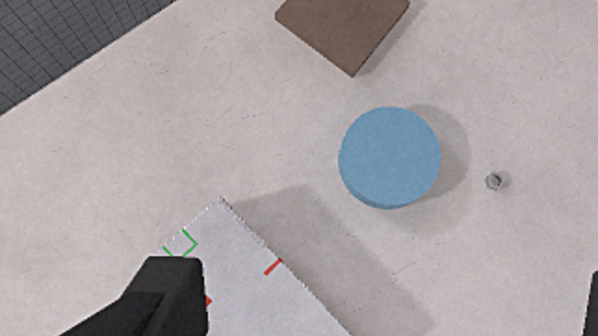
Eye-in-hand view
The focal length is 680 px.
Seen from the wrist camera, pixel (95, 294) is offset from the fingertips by 16 cm left.
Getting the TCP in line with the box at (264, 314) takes 7 cm left and 13 cm down.
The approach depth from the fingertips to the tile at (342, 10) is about 30 cm.
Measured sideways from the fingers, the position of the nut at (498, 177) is 6 cm right.
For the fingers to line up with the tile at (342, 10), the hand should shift 4 cm left.
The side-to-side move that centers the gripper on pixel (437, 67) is 2 cm right.
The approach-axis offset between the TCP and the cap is 25 cm.
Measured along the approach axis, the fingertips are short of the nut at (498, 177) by 27 cm.
